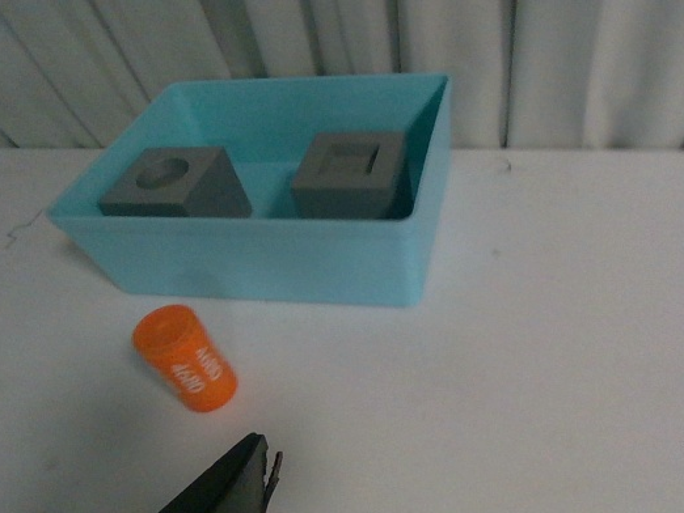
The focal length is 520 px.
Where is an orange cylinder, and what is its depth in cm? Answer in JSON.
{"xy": [171, 339], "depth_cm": 35.2}
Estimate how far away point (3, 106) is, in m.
0.67
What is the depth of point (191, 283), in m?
0.47
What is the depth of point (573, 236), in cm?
49.8
